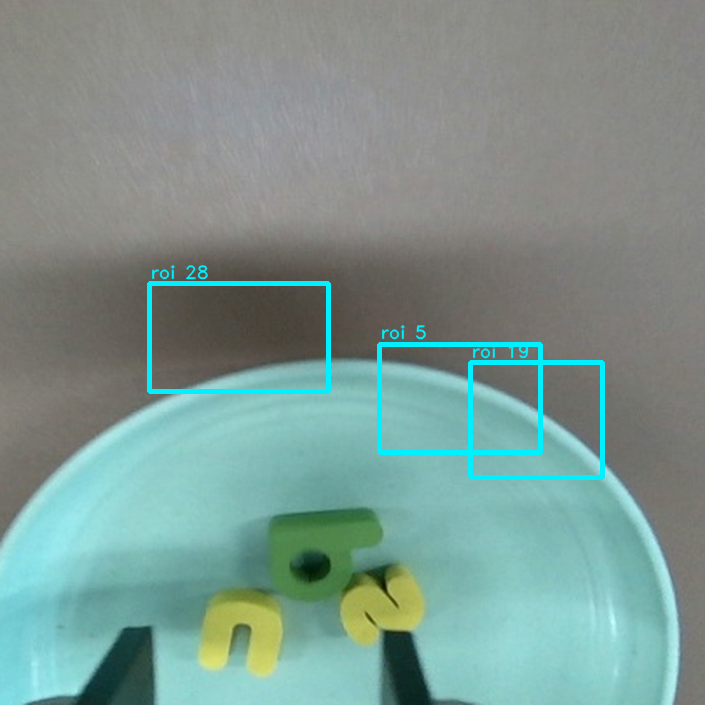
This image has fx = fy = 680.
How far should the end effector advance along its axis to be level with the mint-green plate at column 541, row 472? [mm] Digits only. 29
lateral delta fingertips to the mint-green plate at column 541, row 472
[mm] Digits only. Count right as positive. 74
